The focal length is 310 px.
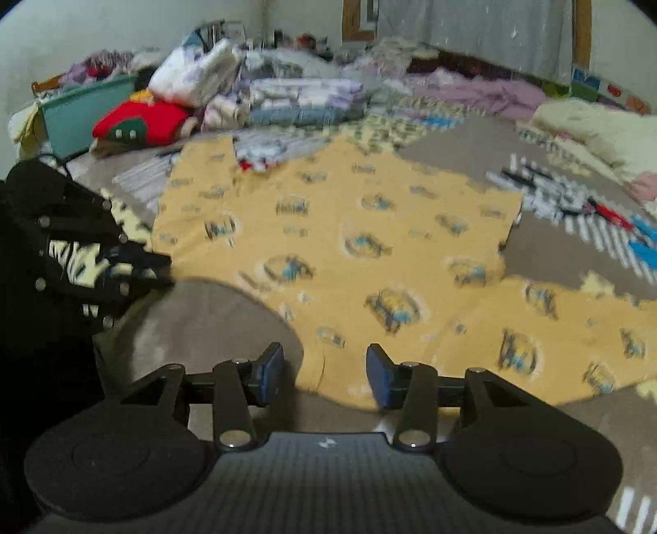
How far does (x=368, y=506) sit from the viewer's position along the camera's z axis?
40 mm

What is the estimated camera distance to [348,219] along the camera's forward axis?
27.5cm

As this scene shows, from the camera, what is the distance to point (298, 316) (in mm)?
191

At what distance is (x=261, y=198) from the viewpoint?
1.002 feet

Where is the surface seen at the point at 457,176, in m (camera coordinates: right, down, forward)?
(0.184, -0.139, 0.379)

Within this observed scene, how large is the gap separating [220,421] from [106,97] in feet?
5.093

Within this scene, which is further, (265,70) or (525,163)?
(265,70)

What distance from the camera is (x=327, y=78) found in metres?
0.841

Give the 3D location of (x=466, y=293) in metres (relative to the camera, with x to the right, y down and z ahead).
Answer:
(0.101, 0.012, 0.201)

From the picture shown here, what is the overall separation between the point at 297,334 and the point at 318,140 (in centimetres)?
39.6

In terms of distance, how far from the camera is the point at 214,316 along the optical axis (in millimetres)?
192

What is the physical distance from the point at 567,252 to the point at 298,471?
0.344m

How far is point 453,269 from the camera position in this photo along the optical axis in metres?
0.222

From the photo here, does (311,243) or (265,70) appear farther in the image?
(265,70)

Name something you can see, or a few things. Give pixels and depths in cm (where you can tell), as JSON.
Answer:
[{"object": "garment", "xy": [349, 247], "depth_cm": 24.4}, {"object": "teal box", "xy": [78, 115]}, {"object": "cream blanket", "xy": [596, 127]}]

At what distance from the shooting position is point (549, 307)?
18.8 cm

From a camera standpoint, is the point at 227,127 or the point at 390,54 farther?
the point at 390,54

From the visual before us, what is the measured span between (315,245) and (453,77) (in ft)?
4.654
